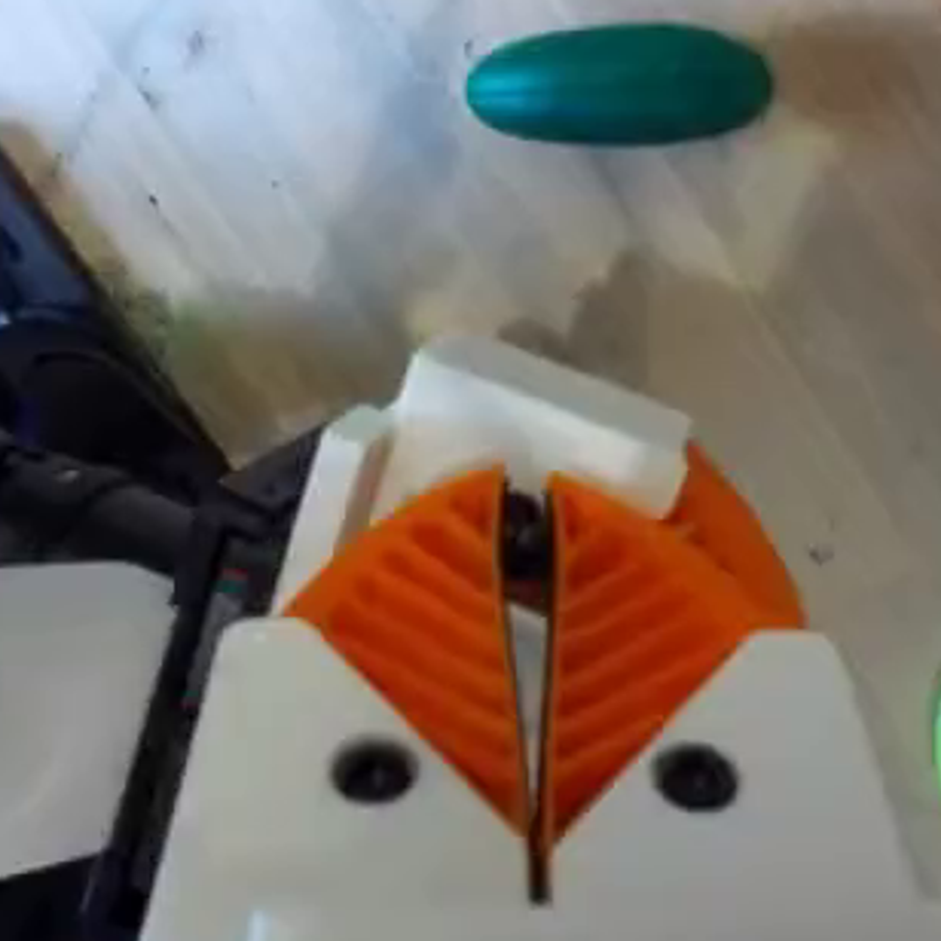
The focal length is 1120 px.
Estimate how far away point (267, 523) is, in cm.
20.1
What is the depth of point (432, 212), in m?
0.375
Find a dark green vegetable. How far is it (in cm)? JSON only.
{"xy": [618, 87], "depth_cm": 31.8}
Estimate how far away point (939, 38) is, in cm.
32.0
